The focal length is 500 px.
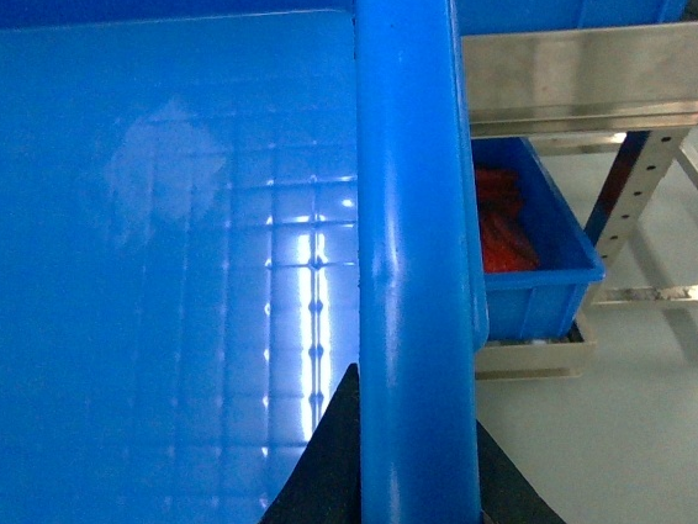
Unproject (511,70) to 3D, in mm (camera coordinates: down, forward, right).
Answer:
(-177, 456, 150)

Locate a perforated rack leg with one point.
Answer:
(635, 201)

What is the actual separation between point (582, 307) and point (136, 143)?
87.5 centimetres

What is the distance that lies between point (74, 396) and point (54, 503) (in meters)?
0.046

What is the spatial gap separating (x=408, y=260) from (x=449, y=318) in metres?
0.010

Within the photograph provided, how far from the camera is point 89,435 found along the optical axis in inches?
8.83

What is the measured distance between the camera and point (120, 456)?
0.221 m

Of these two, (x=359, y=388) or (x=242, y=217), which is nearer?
(x=359, y=388)

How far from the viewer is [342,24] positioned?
0.889 ft

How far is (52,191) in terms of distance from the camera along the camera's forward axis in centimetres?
25.5

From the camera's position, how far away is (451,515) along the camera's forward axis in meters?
0.062

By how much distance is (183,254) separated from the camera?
244mm

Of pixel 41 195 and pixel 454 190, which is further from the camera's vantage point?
pixel 41 195

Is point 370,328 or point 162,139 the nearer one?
point 370,328

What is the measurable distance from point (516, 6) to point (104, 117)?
344 mm

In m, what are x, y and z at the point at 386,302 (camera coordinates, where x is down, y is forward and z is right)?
(0.006, 0.072, 0.005)

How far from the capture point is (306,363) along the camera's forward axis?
0.228m

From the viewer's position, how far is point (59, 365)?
0.233 meters
